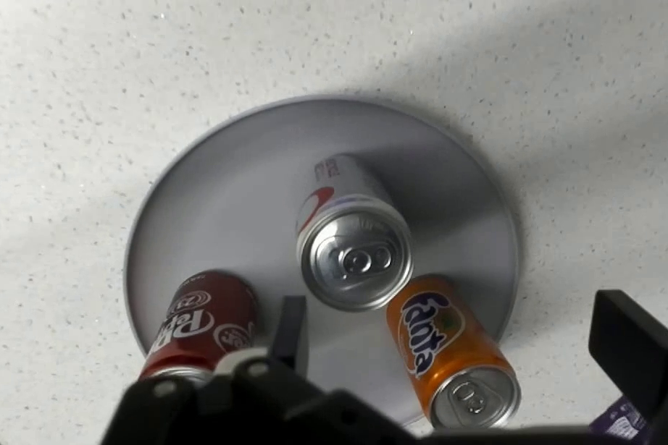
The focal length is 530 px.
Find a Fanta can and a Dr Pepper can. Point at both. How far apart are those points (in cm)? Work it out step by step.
Fanta can: pixel (444, 339), depth ≈ 30.5 cm
Dr Pepper can: pixel (200, 318), depth ≈ 29.8 cm
Offset in the image plane ≈ 13.9 cm
Depth offset = 30.5 - 29.8 = 0.7 cm
Total distance = √(offset in the image plane² + depth offset²) = √(13.9² + 0.7²) = 13.9 cm
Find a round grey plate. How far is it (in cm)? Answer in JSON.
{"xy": [222, 210], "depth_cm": 33.7}
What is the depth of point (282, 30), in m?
0.300
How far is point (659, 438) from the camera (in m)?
0.082
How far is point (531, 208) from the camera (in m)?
0.367
